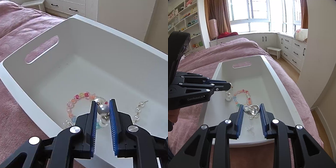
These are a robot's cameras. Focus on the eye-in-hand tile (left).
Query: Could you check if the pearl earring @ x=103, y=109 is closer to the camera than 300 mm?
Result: yes
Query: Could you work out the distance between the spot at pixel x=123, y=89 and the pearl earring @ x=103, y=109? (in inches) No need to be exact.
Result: Estimated: 5 in.
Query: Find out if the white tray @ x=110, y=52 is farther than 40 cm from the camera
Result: no
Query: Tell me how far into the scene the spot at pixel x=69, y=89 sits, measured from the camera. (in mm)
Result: Somewhere near 256 mm.
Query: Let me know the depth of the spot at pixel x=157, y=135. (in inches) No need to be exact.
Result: Estimated at 8 in.
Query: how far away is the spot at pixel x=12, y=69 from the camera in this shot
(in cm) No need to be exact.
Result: Roughly 19 cm from the viewpoint.
